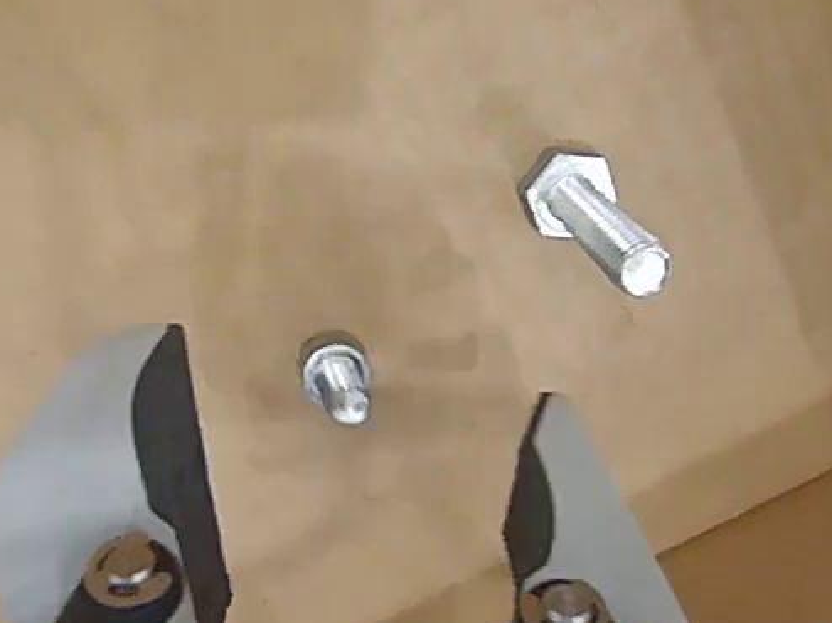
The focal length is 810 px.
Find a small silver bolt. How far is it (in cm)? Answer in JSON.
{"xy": [336, 379], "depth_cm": 14.2}
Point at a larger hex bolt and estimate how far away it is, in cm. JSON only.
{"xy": [592, 224], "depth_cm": 11.5}
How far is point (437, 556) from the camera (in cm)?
17.2
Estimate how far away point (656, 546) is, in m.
0.174
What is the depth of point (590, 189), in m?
0.123
